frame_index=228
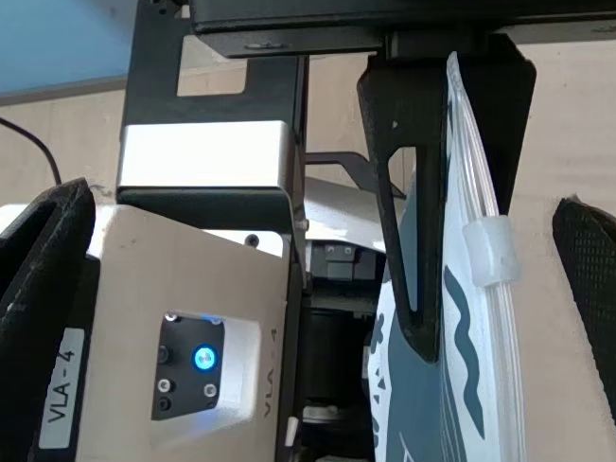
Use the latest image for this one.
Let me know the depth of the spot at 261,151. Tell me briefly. 47.5 cm from the camera.
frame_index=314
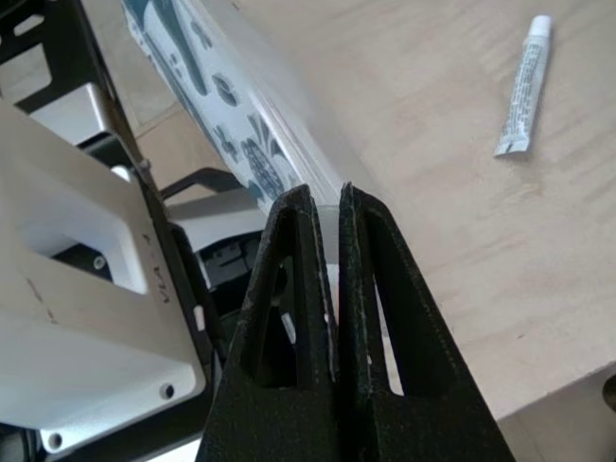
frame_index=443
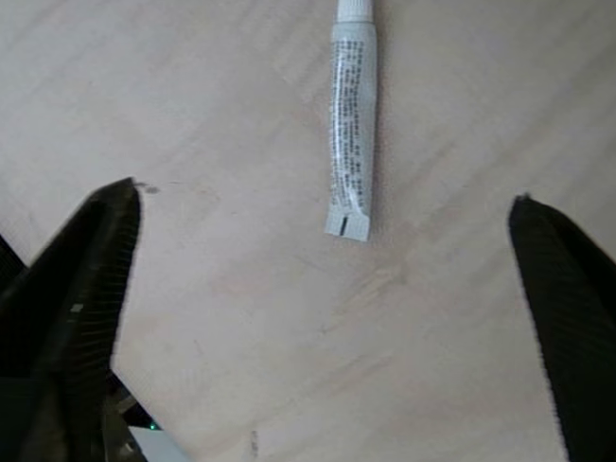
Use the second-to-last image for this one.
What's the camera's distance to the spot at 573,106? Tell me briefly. Maybe 30.0 cm.
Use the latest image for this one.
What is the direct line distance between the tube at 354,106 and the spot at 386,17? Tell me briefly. Close to 2.8 cm.
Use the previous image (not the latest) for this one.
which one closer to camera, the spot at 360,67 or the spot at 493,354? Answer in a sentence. The spot at 493,354 sits closer.
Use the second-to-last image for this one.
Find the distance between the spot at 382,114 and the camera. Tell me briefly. Estimated at 32.5 cm.
